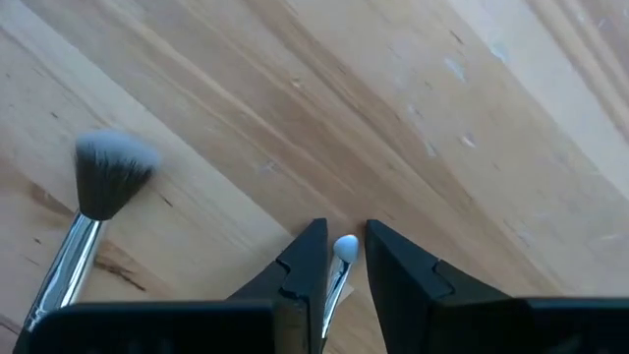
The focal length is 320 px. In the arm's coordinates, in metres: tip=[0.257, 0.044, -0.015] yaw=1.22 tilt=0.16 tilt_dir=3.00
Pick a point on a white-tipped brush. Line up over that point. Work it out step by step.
White-tipped brush: at (346, 245)
Where the gripper would land: (350, 231)
Offset right in the image ≈ -0.001 m
Offset up in the image ≈ -0.005 m
Image right, in the arm's axes = (cos(yaw), sin(yaw)) = (cos(1.22), sin(1.22)) = (0.344, 0.939)
Image up, in the arm's axes = (-sin(yaw), cos(yaw)) = (-0.939, 0.344)
Move = offset right · image right + offset up · image up = -0.001 · (0.344, 0.939) + (-0.005) · (-0.939, 0.344) = (0.004, -0.003) m
New position = tip + move = (0.257, 0.044) + (0.004, -0.003) = (0.261, 0.041) m
Distance to move = √(0.004² + (-0.003)²) = 0.005 m
Already lined up (within 0.02 m)? 0.005 < 0.02, so yes
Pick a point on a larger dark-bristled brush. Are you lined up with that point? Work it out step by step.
Larger dark-bristled brush: at (116, 161)
Where the gripper would land: (350, 231)
Offset right in the image ≈ -0.075 m
Offset up in the image ≈ 0.024 m
Image right, in the arm's axes = (cos(yaw), sin(yaw)) = (cos(1.22), sin(1.22)) = (0.344, 0.939)
Image up, in the arm's axes = (-sin(yaw), cos(yaw)) = (-0.939, 0.344)
Move = offset right · image right + offset up · image up = -0.075 · (0.344, 0.939) + 0.024 · (-0.939, 0.344) = (-0.048, -0.062) m
New position = tip + move = (0.257, 0.044) + (-0.048, -0.062) = (0.209, -0.018) m
Distance to move = √((-0.048)² + (-0.062)²) = 0.078 m
Lined up (within 0.02 m)? 0.078 ≥ 0.02, so no
